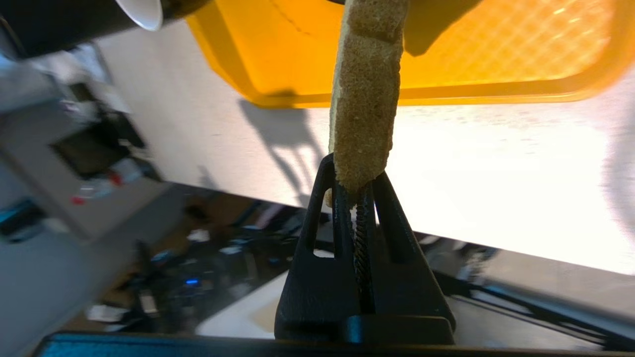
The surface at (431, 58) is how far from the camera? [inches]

Approximately 10 inches.

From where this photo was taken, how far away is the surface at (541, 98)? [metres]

It's roughly 0.21 metres from the lens.

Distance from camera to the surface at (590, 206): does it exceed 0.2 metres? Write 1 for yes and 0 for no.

1

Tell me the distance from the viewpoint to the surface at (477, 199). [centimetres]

That's 32 centimetres.

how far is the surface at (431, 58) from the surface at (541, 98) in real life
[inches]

Estimated: 3 inches.

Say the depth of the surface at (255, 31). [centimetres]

The surface at (255, 31) sits about 36 centimetres away.

